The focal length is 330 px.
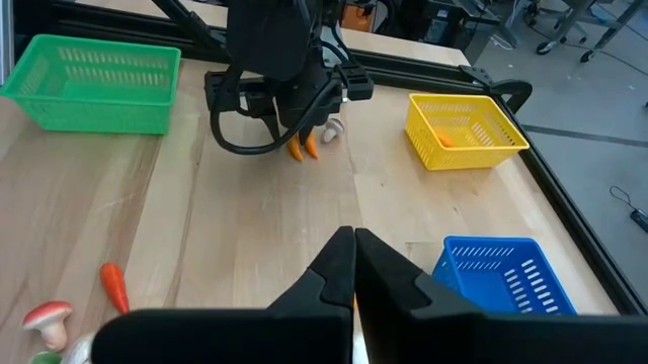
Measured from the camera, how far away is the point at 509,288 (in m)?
0.361

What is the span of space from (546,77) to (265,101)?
3.370 meters

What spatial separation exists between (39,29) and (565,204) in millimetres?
763

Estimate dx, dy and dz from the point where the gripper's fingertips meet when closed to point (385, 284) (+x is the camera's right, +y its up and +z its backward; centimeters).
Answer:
(0.2, -0.3, 4.0)

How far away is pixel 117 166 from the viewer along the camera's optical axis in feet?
1.164

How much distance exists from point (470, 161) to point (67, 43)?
0.529 metres

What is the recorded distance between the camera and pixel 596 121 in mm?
2554

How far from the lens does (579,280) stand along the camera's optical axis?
401 millimetres

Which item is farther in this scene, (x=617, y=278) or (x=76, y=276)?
(x=617, y=278)

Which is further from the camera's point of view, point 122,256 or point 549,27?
point 549,27

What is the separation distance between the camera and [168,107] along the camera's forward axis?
357 millimetres

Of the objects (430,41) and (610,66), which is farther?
(610,66)

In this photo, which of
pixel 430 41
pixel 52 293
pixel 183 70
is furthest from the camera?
pixel 430 41

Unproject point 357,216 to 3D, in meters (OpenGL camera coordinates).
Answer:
(0.038, -0.039, -0.385)

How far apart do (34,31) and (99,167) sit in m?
0.247

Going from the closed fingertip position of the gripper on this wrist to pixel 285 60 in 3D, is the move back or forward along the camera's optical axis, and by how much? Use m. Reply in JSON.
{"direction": "forward", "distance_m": 0.135}

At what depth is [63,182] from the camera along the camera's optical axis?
1.078ft

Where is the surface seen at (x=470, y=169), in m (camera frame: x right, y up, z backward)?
(0.215, 0.021, -0.487)

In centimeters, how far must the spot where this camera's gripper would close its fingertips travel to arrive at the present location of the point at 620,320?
7.7

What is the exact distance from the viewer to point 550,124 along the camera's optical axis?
7.750 ft

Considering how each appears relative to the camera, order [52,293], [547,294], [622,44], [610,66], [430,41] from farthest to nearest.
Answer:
[622,44], [610,66], [430,41], [547,294], [52,293]

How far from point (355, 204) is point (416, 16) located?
6.263ft

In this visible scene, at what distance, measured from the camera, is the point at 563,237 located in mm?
441

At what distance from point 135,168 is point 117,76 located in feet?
0.491

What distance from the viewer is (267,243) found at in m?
0.338

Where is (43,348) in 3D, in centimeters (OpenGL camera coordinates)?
(-21.1, -12.3, -24.3)

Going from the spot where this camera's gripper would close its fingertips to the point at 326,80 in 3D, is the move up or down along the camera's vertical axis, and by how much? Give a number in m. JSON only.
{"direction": "up", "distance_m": 0.114}
